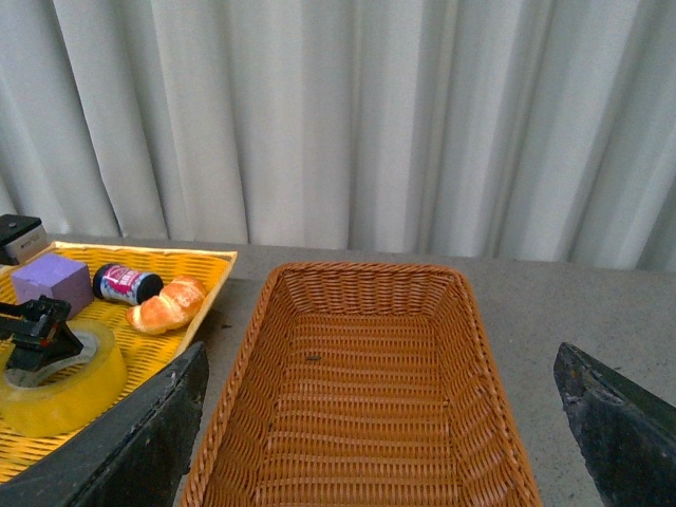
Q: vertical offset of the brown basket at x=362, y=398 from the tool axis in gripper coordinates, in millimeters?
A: The up/down move of the end effector in its own frame that lines it up with the brown basket at x=362, y=398 is 262 millimeters down.
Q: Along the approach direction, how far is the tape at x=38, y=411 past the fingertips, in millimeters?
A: Still 173 millimeters.
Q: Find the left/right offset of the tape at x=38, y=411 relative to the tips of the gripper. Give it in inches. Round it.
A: For the tape at x=38, y=411: 11 inches to the left.
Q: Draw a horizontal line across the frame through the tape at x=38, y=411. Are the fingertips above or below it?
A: In the frame, the fingertips are above the tape at x=38, y=411.
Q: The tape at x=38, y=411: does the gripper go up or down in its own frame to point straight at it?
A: For pointing at the tape at x=38, y=411, the required vertical shift in the gripper's own frame is down.
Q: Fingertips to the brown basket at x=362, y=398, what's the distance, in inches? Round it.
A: I estimate 13 inches.
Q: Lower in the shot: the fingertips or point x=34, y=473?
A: In the shot, point x=34, y=473 appears lower than the fingertips.
